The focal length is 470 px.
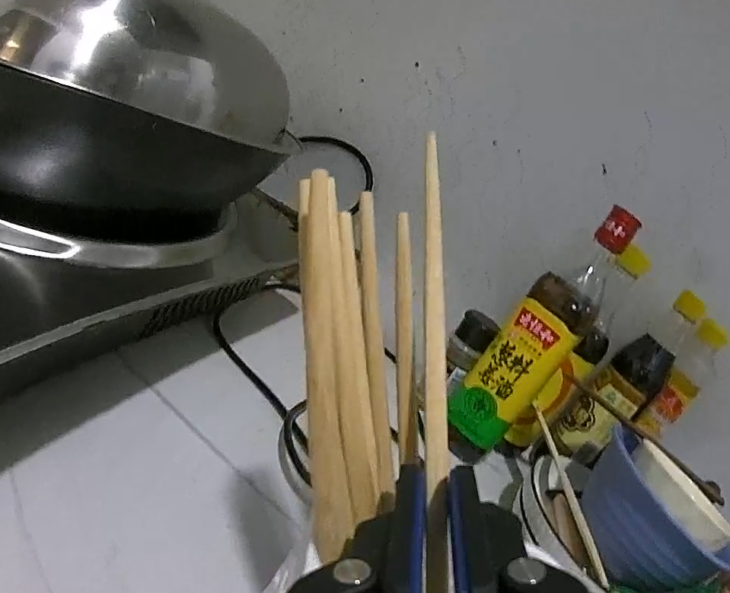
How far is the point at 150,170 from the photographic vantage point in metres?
0.217

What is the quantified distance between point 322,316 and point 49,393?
0.227 meters

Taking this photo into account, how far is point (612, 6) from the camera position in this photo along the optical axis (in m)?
0.392

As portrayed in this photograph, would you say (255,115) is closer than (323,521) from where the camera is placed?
No

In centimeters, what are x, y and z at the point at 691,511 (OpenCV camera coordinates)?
(22.4, 14.5, 24.0)

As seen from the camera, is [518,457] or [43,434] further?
[518,457]

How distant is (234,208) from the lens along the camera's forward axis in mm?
382

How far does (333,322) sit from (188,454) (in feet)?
0.649

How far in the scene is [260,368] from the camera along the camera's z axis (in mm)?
375

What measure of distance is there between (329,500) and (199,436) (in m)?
0.200

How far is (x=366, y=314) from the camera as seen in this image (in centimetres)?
12.4

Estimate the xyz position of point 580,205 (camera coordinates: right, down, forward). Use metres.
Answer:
(0.222, -0.102, 0.449)

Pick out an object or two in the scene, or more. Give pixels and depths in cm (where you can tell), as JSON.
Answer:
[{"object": "silver cooker", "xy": [18, 295]}, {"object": "steel lid", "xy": [132, 45], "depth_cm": 19.7}]

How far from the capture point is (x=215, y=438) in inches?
11.12

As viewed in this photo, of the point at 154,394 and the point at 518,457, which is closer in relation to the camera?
the point at 154,394

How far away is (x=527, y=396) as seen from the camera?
373mm

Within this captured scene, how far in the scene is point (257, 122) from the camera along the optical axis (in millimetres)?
277

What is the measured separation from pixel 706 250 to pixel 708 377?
141 mm
